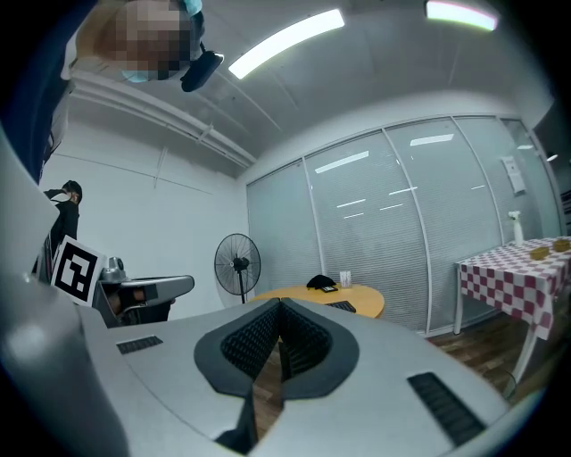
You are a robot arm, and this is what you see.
(1) Estimate the distance from the camera to the point at (x=382, y=171).
1: 0.7 m
2: 1.3 m
Solution: 2: 1.3 m
(2) Estimate the distance from the camera to the point at (x=277, y=274).
1: 3.7 m
2: 0.9 m
3: 1.9 m
4: 7.4 m
Solution: 3: 1.9 m
(3) Estimate the distance from the camera to the point at (x=192, y=242).
1: 1.6 m
2: 0.8 m
Solution: 1: 1.6 m
